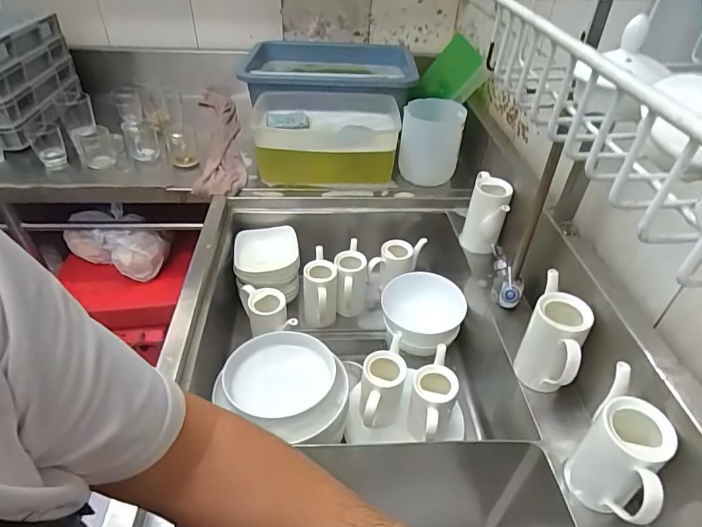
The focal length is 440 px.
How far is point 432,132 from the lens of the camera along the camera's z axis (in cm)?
106.4

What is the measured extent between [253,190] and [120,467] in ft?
2.799

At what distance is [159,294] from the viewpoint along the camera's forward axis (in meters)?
1.208

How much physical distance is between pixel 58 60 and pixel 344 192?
103.5cm

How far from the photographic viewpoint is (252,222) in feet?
3.530

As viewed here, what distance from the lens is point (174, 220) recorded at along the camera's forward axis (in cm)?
116.4

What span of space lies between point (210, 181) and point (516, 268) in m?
0.731

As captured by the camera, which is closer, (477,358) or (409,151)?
(477,358)

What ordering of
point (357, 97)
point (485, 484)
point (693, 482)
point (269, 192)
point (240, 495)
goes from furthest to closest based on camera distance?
point (357, 97)
point (269, 192)
point (485, 484)
point (693, 482)
point (240, 495)

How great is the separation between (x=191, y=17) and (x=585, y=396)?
145.6 cm

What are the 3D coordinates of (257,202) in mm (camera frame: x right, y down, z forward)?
(-229, -148, 1067)

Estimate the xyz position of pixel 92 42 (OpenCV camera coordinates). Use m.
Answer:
(-0.812, -0.694, 1.375)

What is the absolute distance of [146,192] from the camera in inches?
42.30

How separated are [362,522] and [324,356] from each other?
1.512 ft

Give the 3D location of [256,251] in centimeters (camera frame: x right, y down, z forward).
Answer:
(-22.7, -2.9, 105.0)

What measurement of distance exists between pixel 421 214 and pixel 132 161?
0.779 metres

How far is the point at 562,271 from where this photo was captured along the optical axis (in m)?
0.803

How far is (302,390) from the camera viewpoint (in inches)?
31.81

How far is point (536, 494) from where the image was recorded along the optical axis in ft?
2.941

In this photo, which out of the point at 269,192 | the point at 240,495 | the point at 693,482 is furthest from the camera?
the point at 269,192

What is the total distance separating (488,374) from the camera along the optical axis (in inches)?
36.77

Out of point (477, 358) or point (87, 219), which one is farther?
point (87, 219)

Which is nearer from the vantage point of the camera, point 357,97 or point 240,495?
point 240,495
